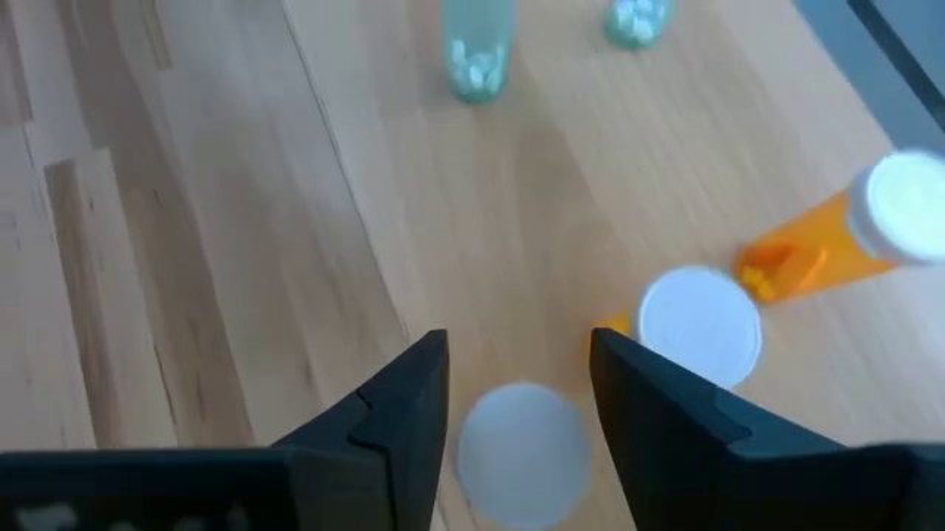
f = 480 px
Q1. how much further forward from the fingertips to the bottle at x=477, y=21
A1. 6.7 cm.

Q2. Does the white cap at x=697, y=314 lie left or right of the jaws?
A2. Right.

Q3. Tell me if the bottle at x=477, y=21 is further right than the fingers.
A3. No.

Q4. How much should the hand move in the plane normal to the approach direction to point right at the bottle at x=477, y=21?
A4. Left 1.2 cm and up 7.5 cm.

